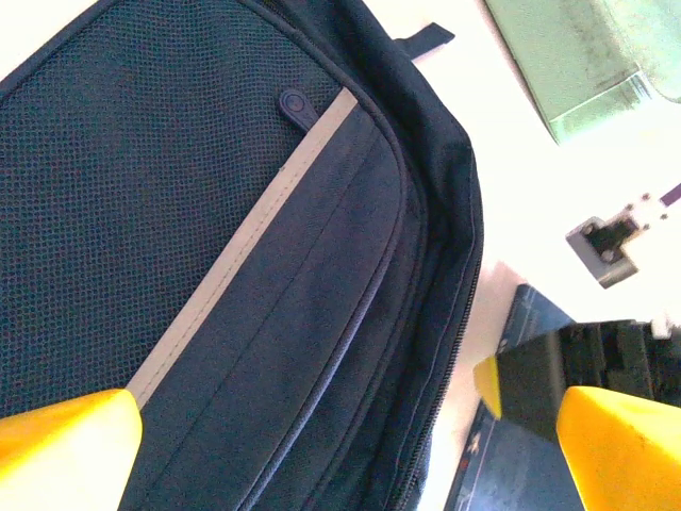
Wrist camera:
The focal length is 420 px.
Is nudging the black strap located at (433, 36) to the left in the camera frame the way to close the gap between it and the gripper? -> yes
If the camera were rotated 180 degrees about its viewing axis, would the black strap located at (433, 36) appear to the left of the gripper? -> yes
